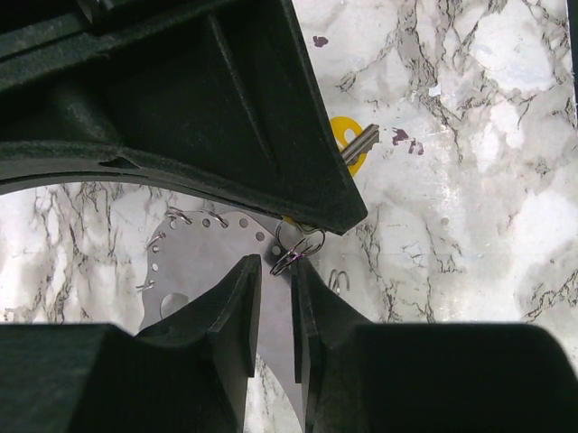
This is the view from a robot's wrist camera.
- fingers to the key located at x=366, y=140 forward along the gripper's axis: 0.030 m
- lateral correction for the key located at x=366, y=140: right: 0.035 m
